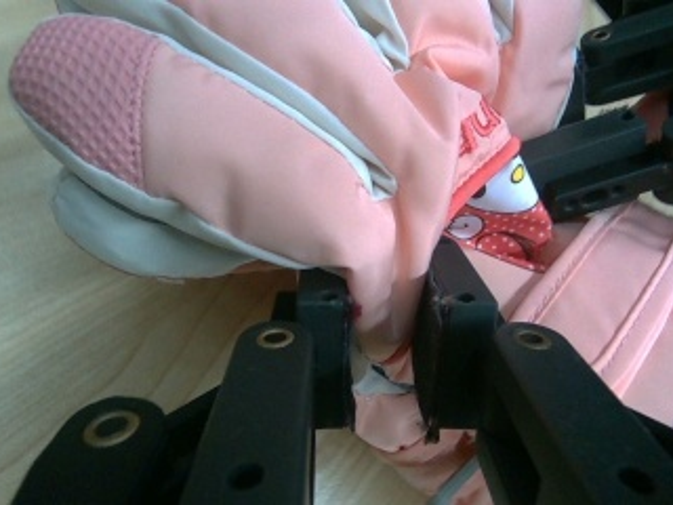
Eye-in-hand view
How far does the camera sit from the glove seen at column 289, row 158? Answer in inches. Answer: 2.8 in.
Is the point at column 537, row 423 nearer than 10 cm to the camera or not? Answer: Yes.
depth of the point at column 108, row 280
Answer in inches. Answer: 5.1 in, roughly.
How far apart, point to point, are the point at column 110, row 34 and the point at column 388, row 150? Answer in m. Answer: Around 0.044 m.
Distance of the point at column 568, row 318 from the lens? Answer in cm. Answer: It's about 8.4 cm away.
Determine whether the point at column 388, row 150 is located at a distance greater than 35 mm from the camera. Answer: Yes.
